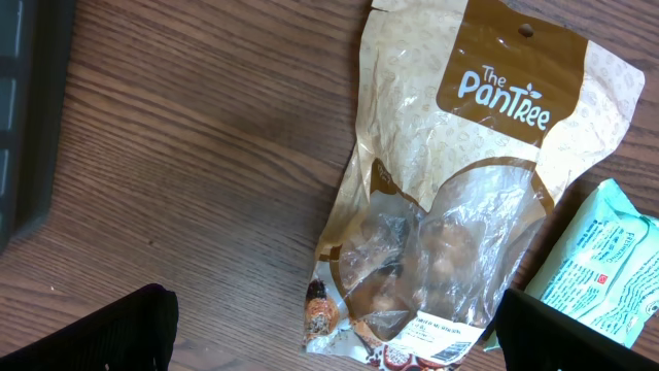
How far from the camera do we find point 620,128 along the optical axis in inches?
7.02

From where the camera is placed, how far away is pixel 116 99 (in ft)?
0.681

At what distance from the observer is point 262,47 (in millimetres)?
196

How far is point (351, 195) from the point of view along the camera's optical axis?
20.3 centimetres

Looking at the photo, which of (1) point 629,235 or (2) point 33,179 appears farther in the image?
(2) point 33,179

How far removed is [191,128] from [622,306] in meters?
0.279

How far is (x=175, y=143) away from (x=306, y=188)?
8.8cm

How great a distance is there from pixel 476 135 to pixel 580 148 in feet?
0.211

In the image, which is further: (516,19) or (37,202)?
(37,202)

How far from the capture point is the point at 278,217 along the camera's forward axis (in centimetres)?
22.0

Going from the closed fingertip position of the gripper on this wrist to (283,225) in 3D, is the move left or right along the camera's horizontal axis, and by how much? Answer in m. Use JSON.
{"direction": "left", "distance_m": 0.030}

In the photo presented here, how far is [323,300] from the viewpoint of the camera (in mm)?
196

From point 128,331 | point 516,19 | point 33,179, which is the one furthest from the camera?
point 33,179

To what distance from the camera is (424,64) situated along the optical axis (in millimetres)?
158

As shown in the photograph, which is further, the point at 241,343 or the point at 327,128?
the point at 241,343

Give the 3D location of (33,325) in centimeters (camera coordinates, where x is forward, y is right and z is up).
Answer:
(25.4, -22.7, -10.6)

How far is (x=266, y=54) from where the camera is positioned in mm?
196

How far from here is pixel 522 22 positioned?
0.543ft

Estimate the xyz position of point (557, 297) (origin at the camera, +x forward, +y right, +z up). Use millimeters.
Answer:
(193, 132, -64)

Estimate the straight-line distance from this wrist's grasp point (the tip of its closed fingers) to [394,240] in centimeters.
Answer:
9.7

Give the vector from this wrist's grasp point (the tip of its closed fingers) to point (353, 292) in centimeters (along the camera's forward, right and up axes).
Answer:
(9.7, 1.4, -2.7)

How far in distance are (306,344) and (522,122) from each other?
0.172 metres

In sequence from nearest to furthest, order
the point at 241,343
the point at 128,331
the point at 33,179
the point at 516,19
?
1. the point at 128,331
2. the point at 516,19
3. the point at 33,179
4. the point at 241,343

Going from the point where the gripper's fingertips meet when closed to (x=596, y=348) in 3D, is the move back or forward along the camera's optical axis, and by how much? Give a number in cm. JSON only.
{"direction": "back", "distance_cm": 3.3}

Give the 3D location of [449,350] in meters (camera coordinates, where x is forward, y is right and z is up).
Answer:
(0.194, 0.069, -0.096)

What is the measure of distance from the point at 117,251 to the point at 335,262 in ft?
0.518

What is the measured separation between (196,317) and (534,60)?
0.870 ft
